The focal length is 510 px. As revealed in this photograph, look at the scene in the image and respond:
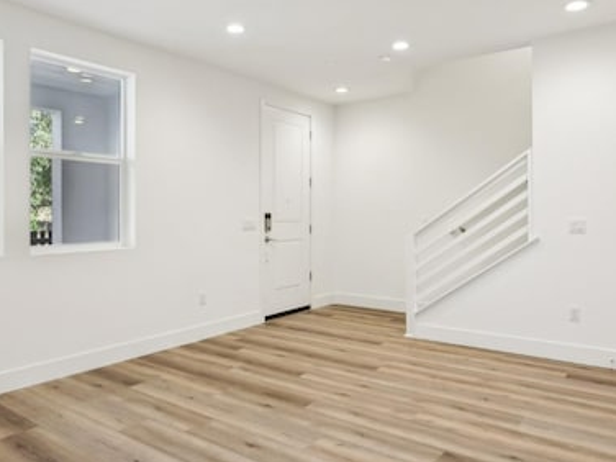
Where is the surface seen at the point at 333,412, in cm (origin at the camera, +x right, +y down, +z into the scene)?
(16, 115, 328)

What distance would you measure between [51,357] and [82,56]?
94.8 inches

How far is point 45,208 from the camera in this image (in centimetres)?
387

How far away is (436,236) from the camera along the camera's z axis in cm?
564

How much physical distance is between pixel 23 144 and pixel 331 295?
4.56 meters

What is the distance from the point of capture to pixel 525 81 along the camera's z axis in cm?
571

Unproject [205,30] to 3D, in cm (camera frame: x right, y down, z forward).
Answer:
(-86, -169, 418)

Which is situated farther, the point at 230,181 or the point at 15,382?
the point at 230,181

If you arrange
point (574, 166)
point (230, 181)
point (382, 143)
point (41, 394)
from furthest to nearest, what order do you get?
point (382, 143), point (230, 181), point (574, 166), point (41, 394)

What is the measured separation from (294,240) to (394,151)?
175cm

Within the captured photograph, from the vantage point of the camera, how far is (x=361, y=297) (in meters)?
7.00

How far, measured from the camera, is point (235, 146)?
5520 mm

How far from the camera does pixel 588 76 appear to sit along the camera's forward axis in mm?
4311

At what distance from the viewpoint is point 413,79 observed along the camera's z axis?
6.23 meters

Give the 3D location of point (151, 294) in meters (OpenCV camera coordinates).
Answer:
(-1.44, 0.58, 4.62)

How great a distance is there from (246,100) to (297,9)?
1.99 m

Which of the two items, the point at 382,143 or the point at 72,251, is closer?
the point at 72,251

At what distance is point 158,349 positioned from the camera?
4639 mm

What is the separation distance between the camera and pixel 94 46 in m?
4.10

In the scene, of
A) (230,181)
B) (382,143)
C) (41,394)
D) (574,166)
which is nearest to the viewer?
(41,394)

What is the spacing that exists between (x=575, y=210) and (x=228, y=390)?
126 inches

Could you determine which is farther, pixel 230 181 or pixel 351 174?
pixel 351 174

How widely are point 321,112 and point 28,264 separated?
436cm
